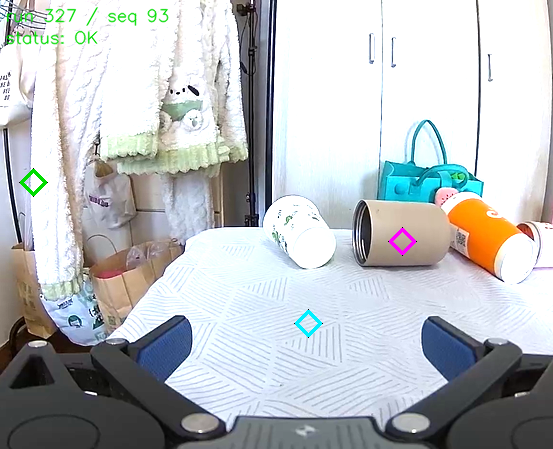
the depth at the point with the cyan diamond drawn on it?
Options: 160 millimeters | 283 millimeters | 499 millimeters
283 millimeters
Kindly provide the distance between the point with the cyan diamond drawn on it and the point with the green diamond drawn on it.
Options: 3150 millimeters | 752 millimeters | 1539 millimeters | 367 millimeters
752 millimeters
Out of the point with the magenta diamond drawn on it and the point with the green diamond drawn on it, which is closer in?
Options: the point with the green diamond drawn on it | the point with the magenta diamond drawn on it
the point with the magenta diamond drawn on it
